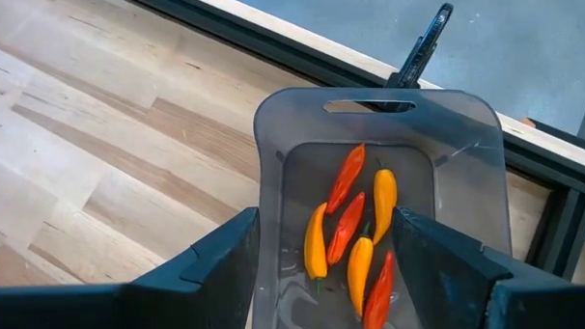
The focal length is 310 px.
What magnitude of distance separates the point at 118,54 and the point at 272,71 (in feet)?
0.477

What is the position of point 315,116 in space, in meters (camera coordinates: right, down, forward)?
(0.016, -0.033, 0.214)

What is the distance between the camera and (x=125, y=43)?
29.3 centimetres

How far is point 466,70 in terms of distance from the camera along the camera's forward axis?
3.822 ft

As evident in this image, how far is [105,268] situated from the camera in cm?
25.0

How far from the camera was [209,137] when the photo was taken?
26.7 centimetres

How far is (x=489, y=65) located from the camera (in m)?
1.165

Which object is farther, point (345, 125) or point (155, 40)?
point (155, 40)

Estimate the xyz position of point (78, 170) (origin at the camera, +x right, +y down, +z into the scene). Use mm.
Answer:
(-182, 5, 270)

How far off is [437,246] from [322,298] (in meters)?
0.176

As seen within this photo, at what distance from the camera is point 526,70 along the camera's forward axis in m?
1.146

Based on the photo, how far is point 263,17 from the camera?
0.903ft

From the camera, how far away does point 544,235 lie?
0.732 feet

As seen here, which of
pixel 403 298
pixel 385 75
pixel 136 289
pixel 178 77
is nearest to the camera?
pixel 136 289

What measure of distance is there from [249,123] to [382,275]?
6.25 inches

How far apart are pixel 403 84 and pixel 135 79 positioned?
0.755ft

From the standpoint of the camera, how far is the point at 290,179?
0.253 metres

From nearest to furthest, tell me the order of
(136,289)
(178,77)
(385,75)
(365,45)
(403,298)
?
(136,289) → (403,298) → (385,75) → (178,77) → (365,45)

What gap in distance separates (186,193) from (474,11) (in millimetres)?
1407

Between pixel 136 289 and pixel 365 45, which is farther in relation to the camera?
pixel 365 45

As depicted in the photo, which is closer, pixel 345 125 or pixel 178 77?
pixel 345 125

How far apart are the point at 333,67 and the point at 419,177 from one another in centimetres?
11.2

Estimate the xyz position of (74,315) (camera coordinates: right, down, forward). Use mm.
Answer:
(-24, 17, 35)
